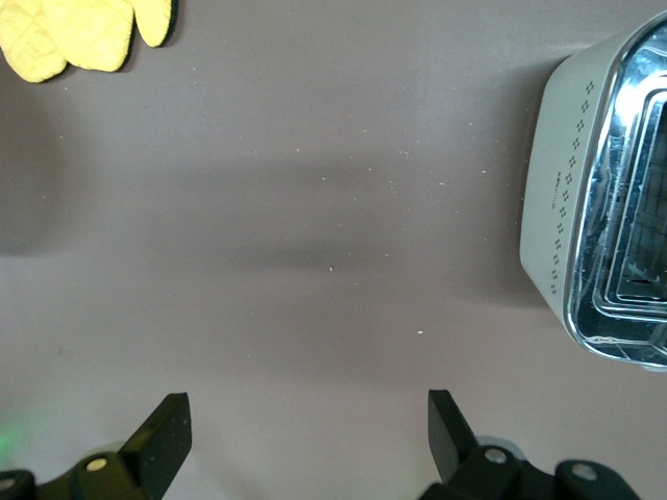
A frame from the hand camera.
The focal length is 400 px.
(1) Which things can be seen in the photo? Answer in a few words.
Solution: A toaster, a yellow padded item, black gripper fingers and a grey surface
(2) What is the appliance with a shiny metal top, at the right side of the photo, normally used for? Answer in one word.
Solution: Toasting
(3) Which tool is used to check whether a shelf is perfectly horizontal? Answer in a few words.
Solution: A spirit level
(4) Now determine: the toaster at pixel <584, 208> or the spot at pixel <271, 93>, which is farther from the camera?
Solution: the spot at pixel <271, 93>
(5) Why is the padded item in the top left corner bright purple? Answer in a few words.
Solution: It isn't purple; it's yellow
